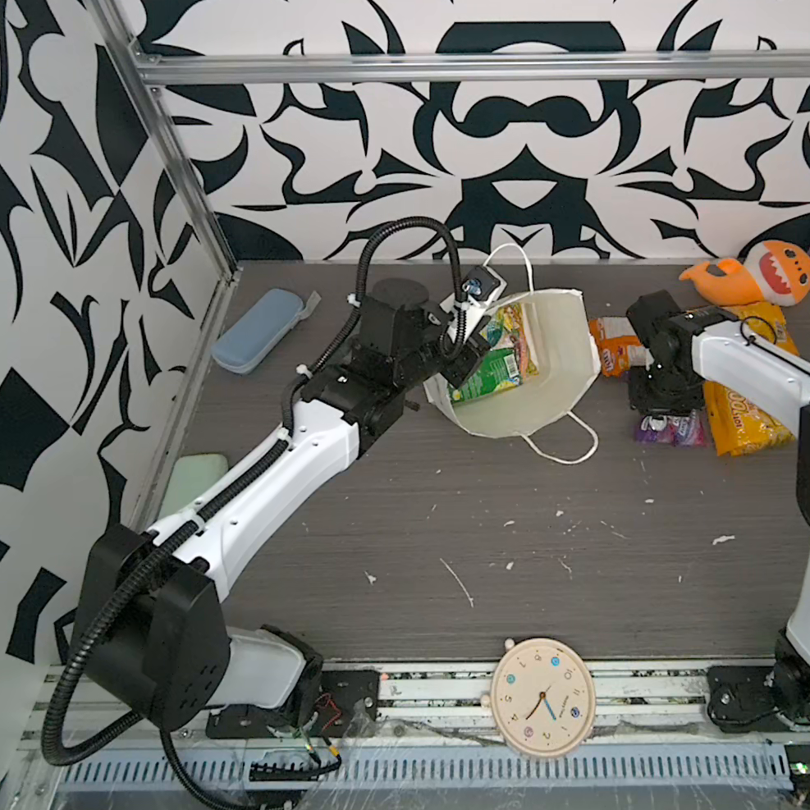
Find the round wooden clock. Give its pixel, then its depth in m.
(534, 679), 0.749 m
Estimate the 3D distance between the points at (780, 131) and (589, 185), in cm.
33.3
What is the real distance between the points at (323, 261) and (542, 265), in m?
0.450
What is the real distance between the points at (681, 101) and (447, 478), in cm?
71.6
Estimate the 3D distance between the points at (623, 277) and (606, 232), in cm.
9.9
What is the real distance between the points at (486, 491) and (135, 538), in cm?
56.6
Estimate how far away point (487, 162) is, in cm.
110.9
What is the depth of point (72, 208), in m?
0.835
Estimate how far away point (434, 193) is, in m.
1.158
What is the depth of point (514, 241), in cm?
124.0
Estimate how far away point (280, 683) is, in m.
0.622
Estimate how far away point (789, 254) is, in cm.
112.2
